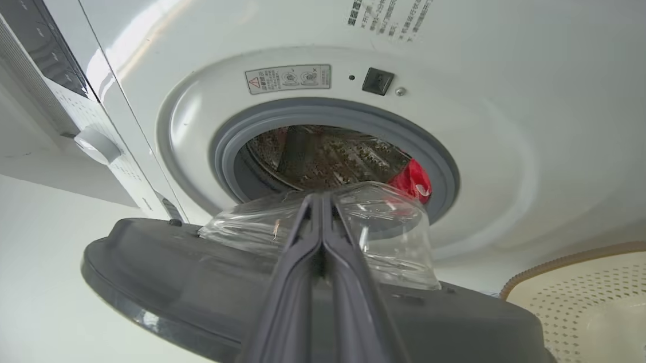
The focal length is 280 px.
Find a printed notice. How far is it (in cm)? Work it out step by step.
Pixel: (292, 77)
Edge pixels: (246, 81), (330, 75)
Size in pixels = sqrt((330 - 246)^2 + (81 - 75)^2) = 84 px
Actual size: about 8.2 cm
Distance from the camera = focal length * actual size / size in pixels = 280 * 8.2 / 84 = 27.3 cm
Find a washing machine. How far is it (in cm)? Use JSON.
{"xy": [478, 63], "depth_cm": 19.4}
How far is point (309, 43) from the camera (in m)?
0.206
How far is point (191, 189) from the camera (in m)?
0.471
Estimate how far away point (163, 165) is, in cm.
39.8
